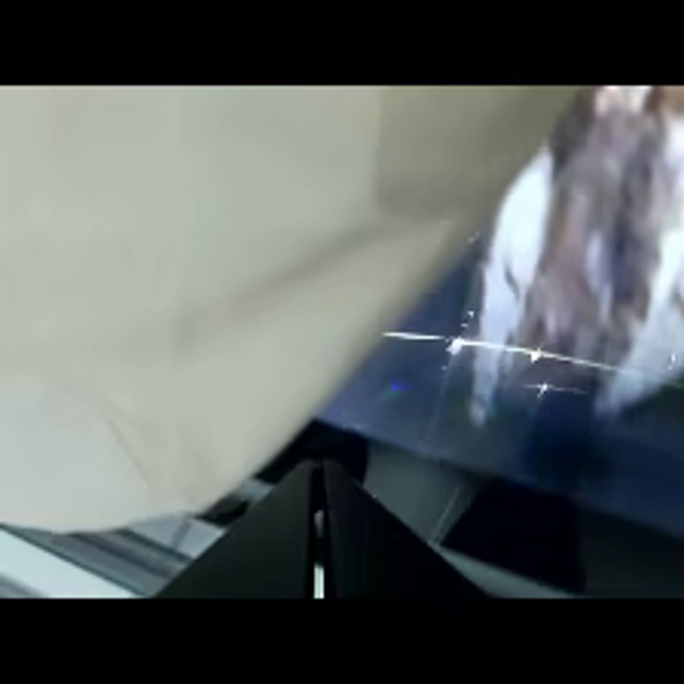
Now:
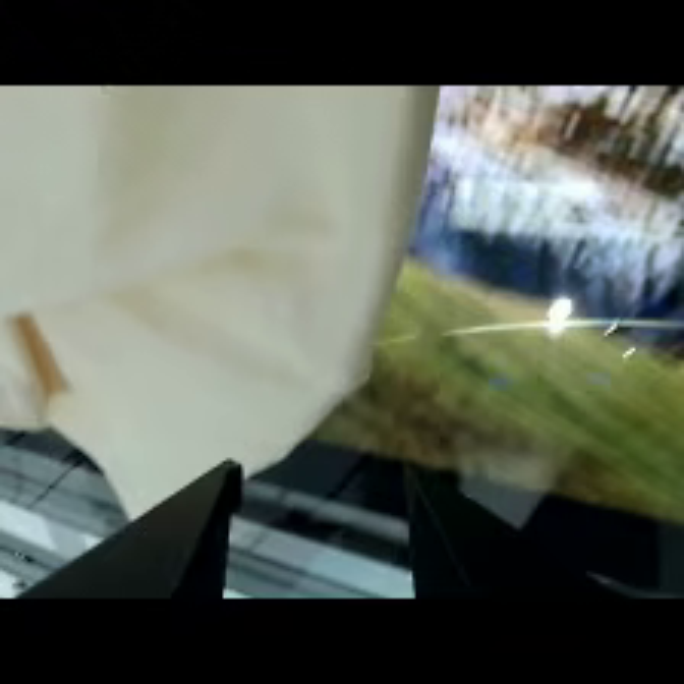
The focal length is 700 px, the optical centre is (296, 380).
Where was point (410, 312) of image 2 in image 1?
moved
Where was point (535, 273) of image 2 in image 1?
moved
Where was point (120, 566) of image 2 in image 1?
on the gripper
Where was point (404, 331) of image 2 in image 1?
moved
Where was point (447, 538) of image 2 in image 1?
on the gripper
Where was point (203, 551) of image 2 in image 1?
on the gripper
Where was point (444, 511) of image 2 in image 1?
on the gripper
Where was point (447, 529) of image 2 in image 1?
on the gripper
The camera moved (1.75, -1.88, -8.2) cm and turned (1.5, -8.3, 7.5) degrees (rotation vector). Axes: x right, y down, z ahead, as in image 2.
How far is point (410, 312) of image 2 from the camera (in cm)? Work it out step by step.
In image 1: it moved, so can't triangulate
Depth by eye ≈ 25.9 cm
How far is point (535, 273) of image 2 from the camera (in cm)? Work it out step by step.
In image 1: it moved, so can't triangulate
Depth by eye ≈ 22.6 cm
